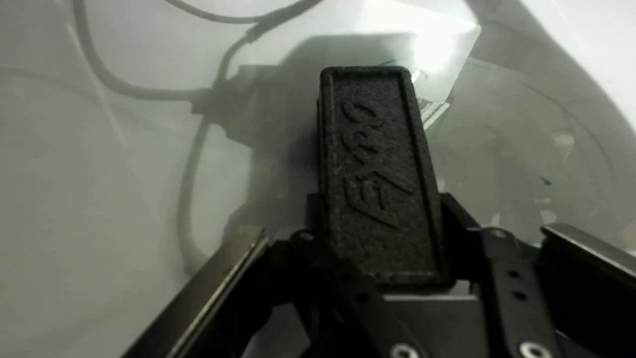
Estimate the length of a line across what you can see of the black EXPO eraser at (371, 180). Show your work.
Physical size ≈ 4.8 cm
Endpoints: (320, 190), (433, 170)
Apparent size = √((433 − 320)² + (190 − 170)²) = 115 px
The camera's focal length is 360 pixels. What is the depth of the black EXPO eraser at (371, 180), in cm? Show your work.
Depth = focal length × physical size ÷ apparent size = 360 × 4.8 ÷ 115 = 15.0 cm
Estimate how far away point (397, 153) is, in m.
0.16
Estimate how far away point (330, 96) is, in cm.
17.0
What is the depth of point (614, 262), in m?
0.11
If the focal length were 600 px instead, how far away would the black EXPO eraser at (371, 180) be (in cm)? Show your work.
Depth = focal length × physical size ÷ apparent size = 600 × 4.8 ÷ 115 = 25.0 cm
